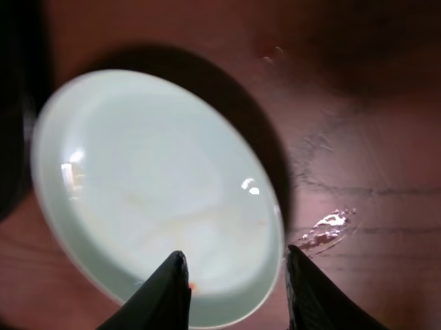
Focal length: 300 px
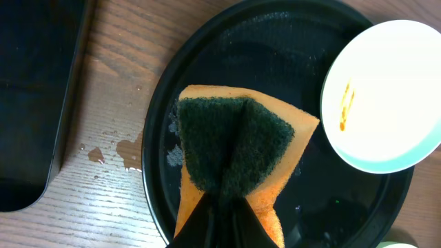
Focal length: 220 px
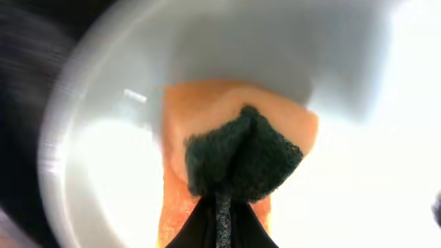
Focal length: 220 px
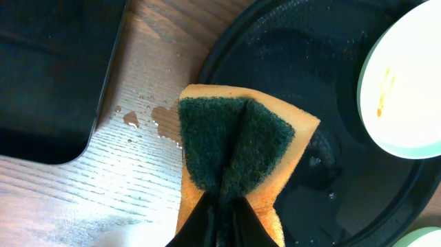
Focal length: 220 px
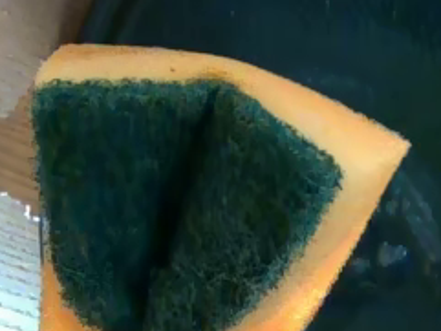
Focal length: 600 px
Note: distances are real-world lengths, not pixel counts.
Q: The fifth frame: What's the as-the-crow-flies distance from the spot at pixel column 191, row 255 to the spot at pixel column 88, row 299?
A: roughly 17 millimeters
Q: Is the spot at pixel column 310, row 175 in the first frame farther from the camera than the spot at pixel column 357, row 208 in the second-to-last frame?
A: no
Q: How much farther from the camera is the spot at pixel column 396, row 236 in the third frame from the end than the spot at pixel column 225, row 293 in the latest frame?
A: 38 millimeters
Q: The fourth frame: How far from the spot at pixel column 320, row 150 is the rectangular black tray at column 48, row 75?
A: roughly 293 millimeters
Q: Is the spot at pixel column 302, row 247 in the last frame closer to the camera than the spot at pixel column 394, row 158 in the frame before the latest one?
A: yes
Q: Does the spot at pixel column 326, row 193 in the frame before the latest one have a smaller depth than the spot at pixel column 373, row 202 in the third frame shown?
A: no
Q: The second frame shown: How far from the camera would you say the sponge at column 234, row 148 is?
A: roughly 90 millimeters
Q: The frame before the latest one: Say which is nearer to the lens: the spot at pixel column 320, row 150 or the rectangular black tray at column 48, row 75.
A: the rectangular black tray at column 48, row 75
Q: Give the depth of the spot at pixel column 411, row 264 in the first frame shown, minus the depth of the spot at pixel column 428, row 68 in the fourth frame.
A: -118 millimeters
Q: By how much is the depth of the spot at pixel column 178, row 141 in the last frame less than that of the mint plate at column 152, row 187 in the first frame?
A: 110 millimeters
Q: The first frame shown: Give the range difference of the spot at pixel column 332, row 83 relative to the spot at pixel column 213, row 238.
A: roughly -56 millimeters
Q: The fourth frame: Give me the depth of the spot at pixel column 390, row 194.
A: roughly 313 millimeters
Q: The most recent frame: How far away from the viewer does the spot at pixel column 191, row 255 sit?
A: roughly 90 millimeters
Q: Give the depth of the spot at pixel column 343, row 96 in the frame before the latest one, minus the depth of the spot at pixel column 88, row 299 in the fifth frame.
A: 175 millimeters
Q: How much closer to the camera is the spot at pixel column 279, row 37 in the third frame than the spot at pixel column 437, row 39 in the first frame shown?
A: 30 millimeters
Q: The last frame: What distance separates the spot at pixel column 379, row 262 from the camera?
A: roughly 288 millimeters
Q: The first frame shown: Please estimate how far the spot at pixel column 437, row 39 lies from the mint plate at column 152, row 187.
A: roughly 169 millimeters
